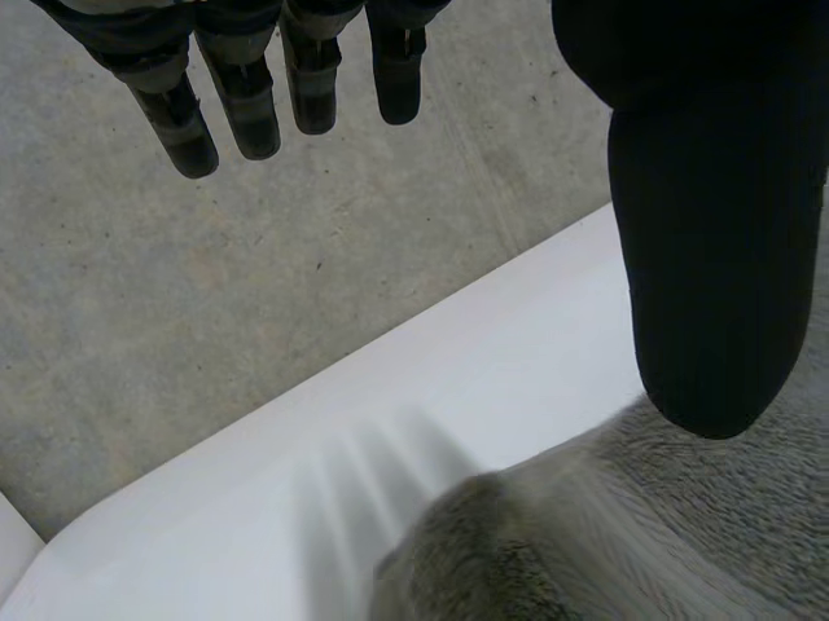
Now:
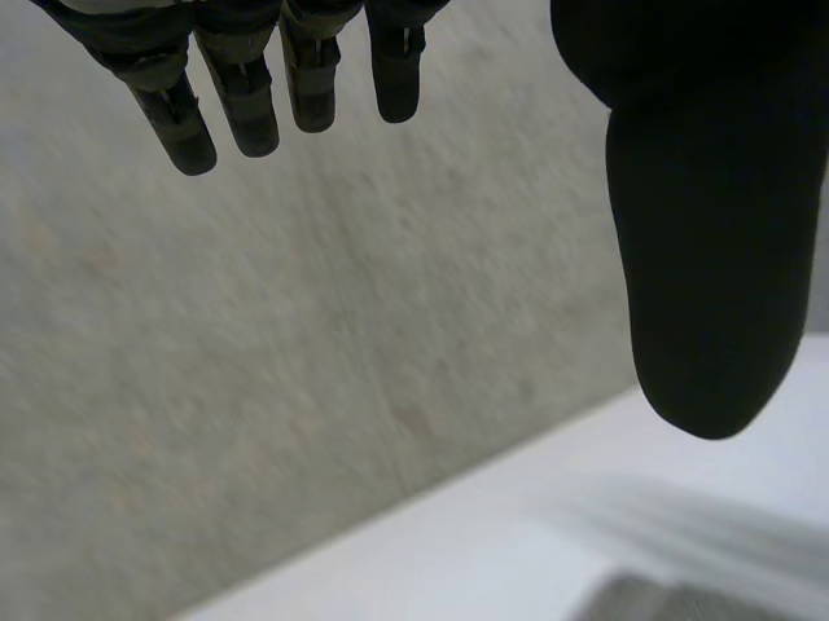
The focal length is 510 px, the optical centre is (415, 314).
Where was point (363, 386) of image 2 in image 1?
[446, 130]
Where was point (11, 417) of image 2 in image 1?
[65, 191]
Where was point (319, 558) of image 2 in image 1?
[426, 319]
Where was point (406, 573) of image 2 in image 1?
[537, 300]
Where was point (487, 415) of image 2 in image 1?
[589, 158]
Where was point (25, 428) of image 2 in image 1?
[84, 203]
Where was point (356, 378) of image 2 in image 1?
[437, 120]
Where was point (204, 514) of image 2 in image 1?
[295, 285]
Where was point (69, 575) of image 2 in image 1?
[173, 354]
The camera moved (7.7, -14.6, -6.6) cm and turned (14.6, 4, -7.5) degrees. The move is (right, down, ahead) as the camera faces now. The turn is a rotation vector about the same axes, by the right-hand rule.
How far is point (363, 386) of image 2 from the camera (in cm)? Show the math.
Same point in image 1: (446, 130)
Lens distortion: small
With the camera's turn undone = (446, 130) rotated by (-14.6, -4, 7.5) degrees = (424, 270)
Parallax in y = 270 - 386 = -116 px
Pixels from centre = 270 - 314 = -44 px
Depth = (focal length × move down - pixels from centre × move ahead) / parallax = (510 × (-14.6) - (-44) × (-6.6)) / (-116) = (-7446 - 290.4) / (-116) = -7736.4 / (-116) = 66.7 cm
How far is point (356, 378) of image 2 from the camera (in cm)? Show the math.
Same point in image 1: (437, 120)
Lens distortion: small
With the camera's turn undone = (437, 120) rotated by (-14.6, -4, 7.5) degrees = (416, 260)
Parallax in y = 260 - 378 = -118 px
Pixels from centre = 260 - 314 = -54 px
Depth = (focal length × move down - pixels from centre × move ahead) / parallax = (510 × (-14.6) - (-54) × (-6.6)) / (-118) = (-7446 - 356.4) / (-118) = -7802.4 / (-118) = 66.1 cm
